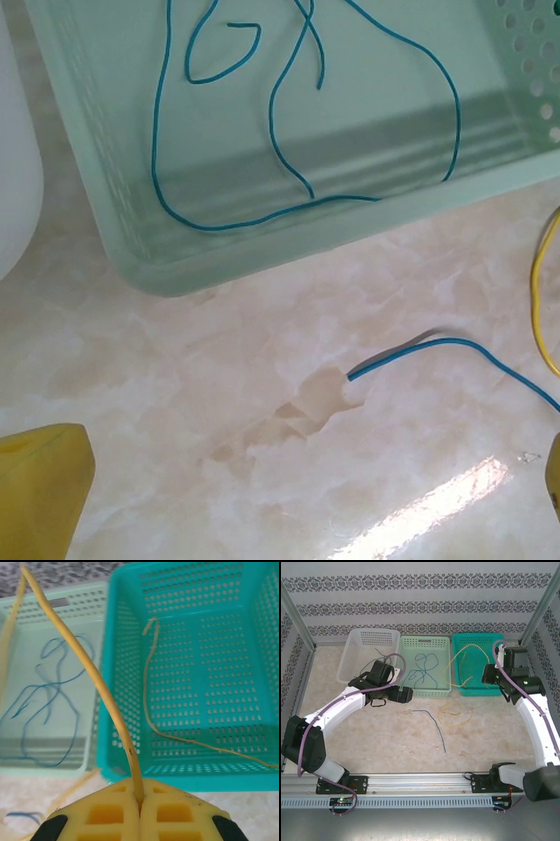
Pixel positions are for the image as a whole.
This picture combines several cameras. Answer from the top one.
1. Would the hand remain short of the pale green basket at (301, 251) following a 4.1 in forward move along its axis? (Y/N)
N
